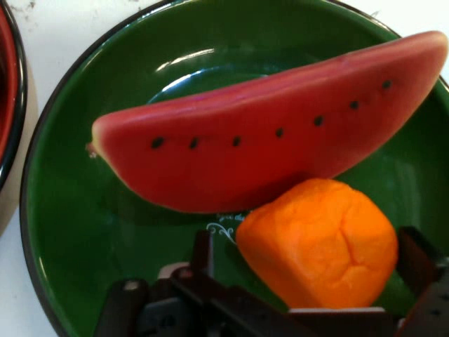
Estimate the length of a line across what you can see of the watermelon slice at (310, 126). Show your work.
True size ≈ 13.9 cm
Endpoints: (118, 176), (425, 97)
Size in pixels = √((425 - 118)² + (176 - 97)²) = 317 px
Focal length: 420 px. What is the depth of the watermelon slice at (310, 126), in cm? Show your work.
Distance = focal length · true size / size in pixels = 420 · 13.9 / 317 = 18.4 cm
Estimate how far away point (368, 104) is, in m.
0.183
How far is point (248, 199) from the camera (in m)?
0.210
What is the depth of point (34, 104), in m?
0.251
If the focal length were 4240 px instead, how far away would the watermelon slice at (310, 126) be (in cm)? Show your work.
Distance = focal length · true size / size in pixels = 4240 · 13.9 / 317 = 185.9 cm
